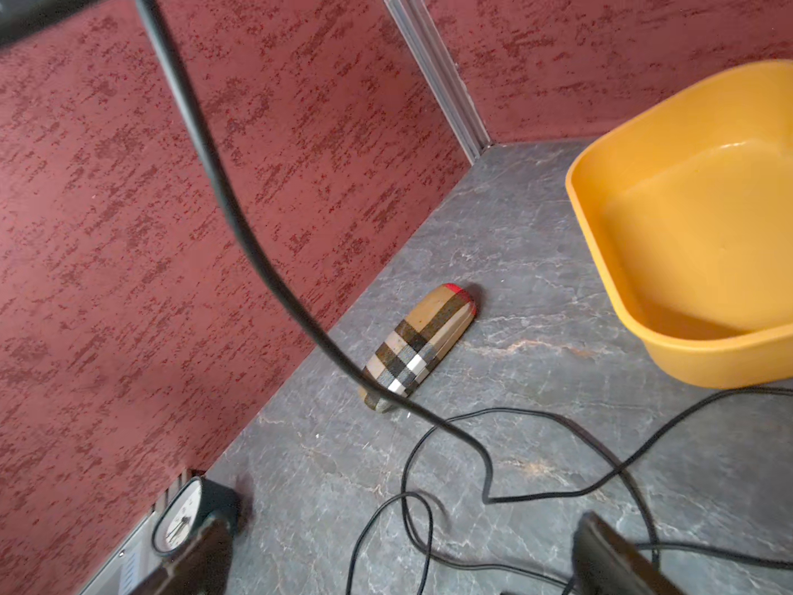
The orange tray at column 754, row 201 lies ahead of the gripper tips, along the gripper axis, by 0.241 meters.
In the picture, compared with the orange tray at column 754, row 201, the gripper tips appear lower.
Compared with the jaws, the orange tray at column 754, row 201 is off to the right.
